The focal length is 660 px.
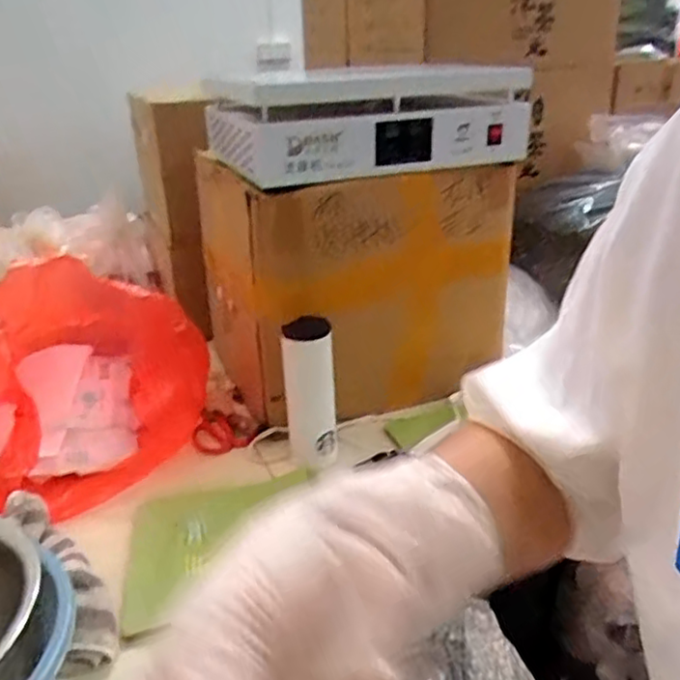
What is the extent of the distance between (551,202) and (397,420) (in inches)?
30.73

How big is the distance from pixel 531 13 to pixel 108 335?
1126 mm

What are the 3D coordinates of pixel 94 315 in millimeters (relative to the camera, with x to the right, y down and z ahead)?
(-398, -40, 1072)

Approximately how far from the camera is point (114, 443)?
1029 millimetres

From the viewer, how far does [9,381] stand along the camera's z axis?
0.841 meters

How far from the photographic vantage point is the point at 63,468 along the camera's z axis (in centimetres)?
95.2

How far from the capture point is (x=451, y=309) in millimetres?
1075

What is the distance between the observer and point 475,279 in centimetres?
107.4

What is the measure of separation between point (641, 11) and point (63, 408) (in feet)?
5.517

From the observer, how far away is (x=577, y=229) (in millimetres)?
1377

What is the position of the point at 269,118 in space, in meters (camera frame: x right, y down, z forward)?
(-0.089, -0.278, 0.830)

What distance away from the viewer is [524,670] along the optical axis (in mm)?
360

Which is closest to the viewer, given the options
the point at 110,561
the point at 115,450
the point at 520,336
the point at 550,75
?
the point at 110,561

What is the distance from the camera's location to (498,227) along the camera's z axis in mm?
1056

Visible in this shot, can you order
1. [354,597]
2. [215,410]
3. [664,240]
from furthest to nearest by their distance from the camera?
[215,410] > [664,240] > [354,597]

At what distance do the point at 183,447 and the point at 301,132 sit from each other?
521 mm

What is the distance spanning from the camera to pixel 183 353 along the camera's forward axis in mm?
1041

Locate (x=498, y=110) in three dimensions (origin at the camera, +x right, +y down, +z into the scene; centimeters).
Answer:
(23.1, -33.4, 96.4)

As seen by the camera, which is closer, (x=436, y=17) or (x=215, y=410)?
(x=215, y=410)

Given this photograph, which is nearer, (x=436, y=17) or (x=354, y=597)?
(x=354, y=597)

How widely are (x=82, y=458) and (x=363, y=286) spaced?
0.488 m

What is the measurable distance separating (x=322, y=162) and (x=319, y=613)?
76.4 cm

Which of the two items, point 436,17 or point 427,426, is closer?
point 427,426
